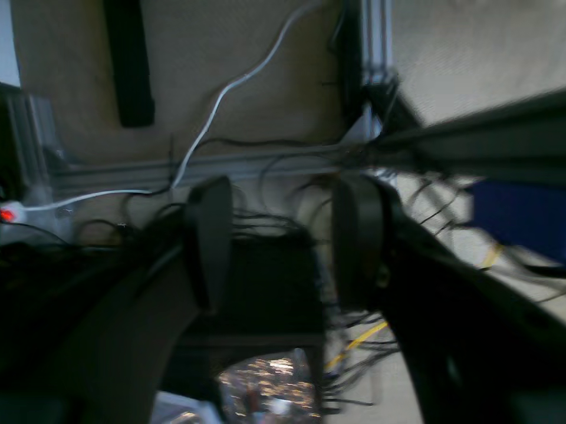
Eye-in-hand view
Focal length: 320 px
The camera sees point column 316, row 374 at a depth of 36 cm.
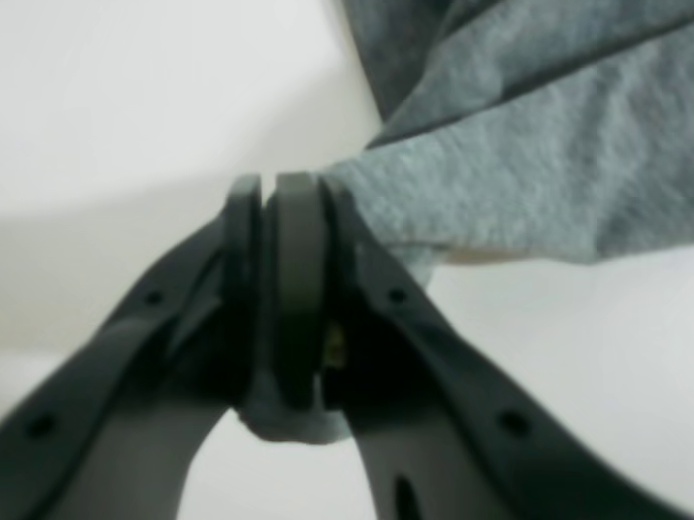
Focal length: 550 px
The camera sees point column 351, row 143 at a depth of 22 cm.
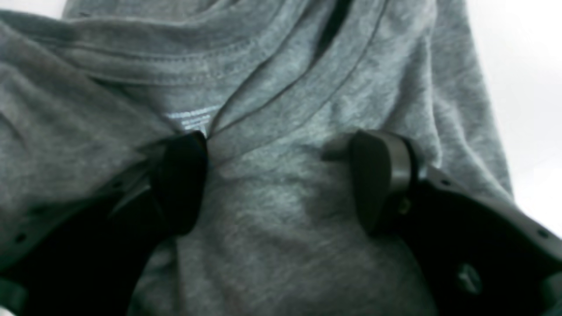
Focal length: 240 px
The camera sees point column 528, row 114 at a depth of 11 cm.
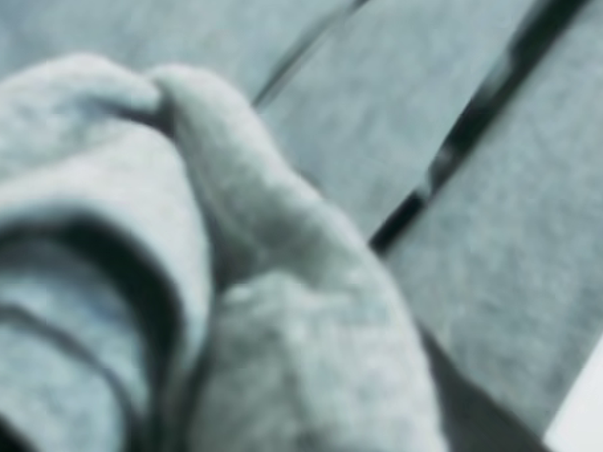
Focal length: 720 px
The camera sees point column 538, row 402 at a depth of 22 cm.
